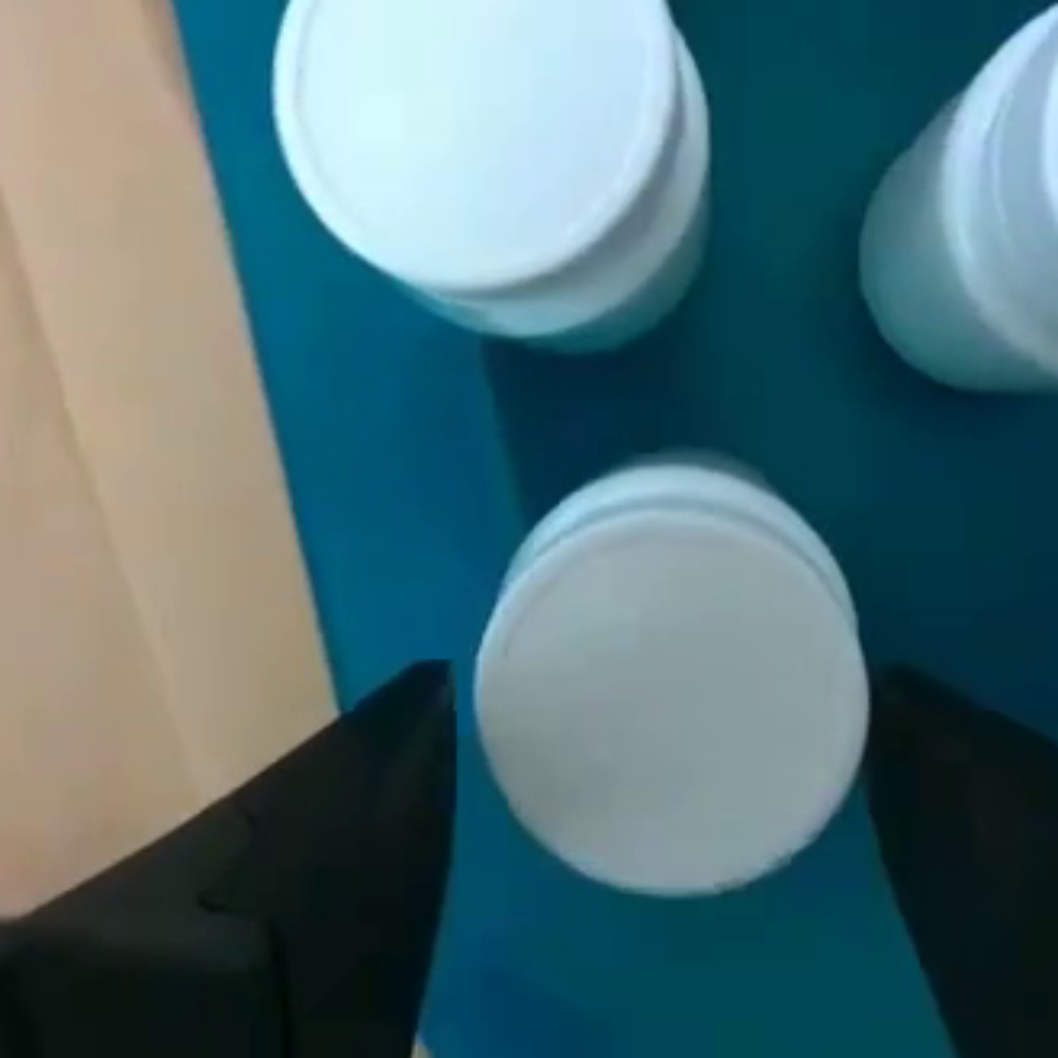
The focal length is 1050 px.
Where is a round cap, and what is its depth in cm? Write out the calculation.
Location: (477, 49)
Edge pixels: (278, 115), (673, 115)
Size in the image = 673 - 278 = 395 px
True size ≈ 3.5 cm
Depth = focal length · true size / size in the image = 1050 · 3.5 / 395 = 9.3 cm
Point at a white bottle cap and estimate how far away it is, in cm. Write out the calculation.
Location: (670, 673)
Edge pixels: (477, 699), (866, 699)
Size in the image = 866 - 477 = 389 px
True size ≈ 3.4 cm
Depth = focal length · true size / size in the image = 1050 · 3.4 / 389 = 9.2 cm
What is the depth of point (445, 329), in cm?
16.3
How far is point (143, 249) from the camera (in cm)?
16.7
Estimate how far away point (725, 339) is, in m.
0.158
